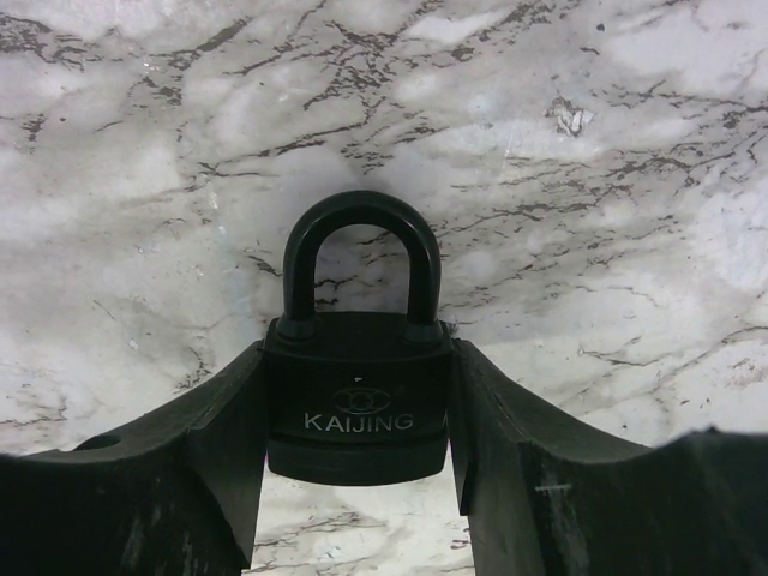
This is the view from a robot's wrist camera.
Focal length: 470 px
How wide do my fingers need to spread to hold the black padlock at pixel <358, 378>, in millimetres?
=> About 53 millimetres.
